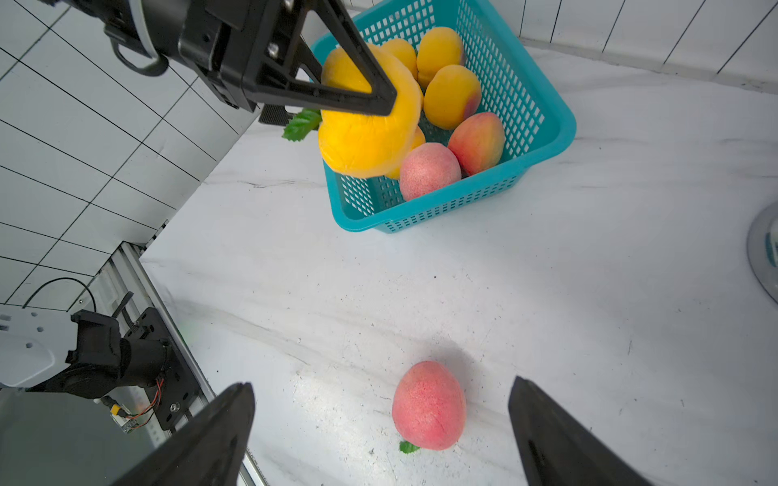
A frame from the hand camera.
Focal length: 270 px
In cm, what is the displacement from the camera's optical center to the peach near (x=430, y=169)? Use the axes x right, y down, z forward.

(6.2, -8.1, 32.3)

